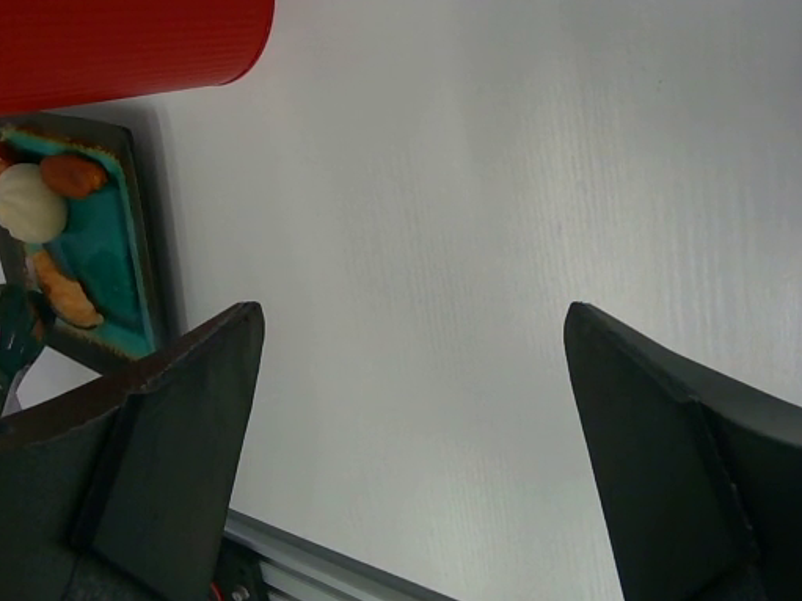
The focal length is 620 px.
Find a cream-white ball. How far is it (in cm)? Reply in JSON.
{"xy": [27, 207], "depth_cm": 43.1}
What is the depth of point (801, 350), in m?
0.22
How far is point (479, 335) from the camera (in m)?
0.29
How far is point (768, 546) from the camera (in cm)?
6.4
